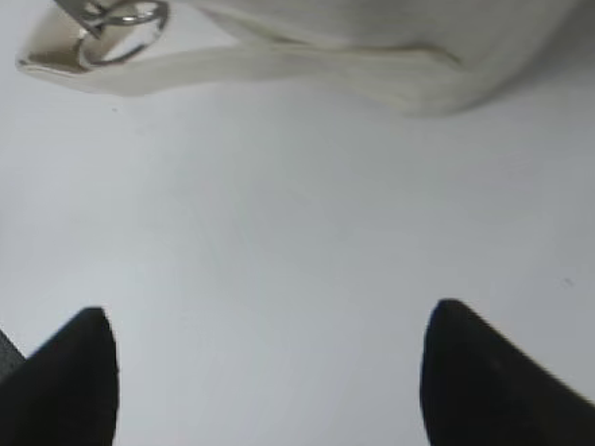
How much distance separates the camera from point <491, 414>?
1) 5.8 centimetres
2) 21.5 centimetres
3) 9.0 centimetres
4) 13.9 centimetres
3) 9.0 centimetres
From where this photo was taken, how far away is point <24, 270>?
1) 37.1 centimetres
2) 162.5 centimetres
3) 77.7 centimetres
1) 37.1 centimetres
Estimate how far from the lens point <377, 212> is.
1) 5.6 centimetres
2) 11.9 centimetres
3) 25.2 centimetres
3) 25.2 centimetres
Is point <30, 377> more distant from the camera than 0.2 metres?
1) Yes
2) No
2) No
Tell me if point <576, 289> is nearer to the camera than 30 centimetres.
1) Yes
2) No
1) Yes
